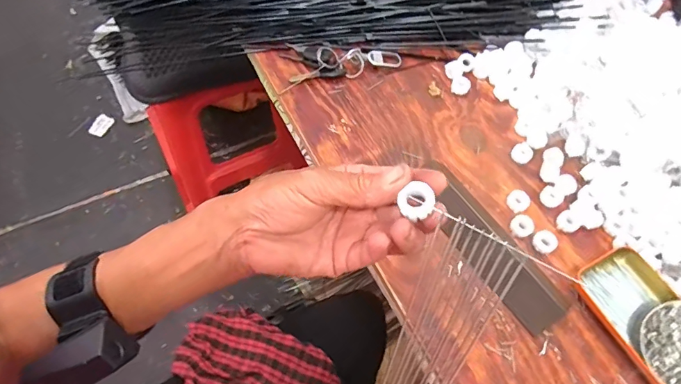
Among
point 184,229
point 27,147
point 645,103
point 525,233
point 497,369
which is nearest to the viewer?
point 184,229

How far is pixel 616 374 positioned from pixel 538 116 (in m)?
0.287

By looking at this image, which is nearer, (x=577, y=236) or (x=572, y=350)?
(x=572, y=350)

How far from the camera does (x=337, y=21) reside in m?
0.571

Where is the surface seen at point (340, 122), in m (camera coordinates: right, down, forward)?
(0.000, -0.082, 0.519)

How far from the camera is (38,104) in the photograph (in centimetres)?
141.5

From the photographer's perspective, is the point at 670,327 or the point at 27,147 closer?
the point at 670,327

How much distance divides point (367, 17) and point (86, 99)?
4.024 ft

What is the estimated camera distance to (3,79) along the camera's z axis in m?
1.384

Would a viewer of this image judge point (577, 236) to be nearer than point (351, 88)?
Yes

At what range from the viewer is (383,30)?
56.8 cm

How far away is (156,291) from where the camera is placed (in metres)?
0.310

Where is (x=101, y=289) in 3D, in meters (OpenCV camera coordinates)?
(-0.168, 0.068, 0.308)

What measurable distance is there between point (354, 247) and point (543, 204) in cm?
27.8

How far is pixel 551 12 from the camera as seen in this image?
1.892 feet

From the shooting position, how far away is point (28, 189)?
1390mm

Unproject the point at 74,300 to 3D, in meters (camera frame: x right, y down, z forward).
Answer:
(-0.185, 0.075, 0.304)

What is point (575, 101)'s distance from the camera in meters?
0.527

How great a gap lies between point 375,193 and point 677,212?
0.383m

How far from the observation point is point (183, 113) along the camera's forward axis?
3.083 ft

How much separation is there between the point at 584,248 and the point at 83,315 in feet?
1.508

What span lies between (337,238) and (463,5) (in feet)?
1.361

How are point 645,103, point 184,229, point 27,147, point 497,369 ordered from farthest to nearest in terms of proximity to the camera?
point 27,147 → point 645,103 → point 497,369 → point 184,229
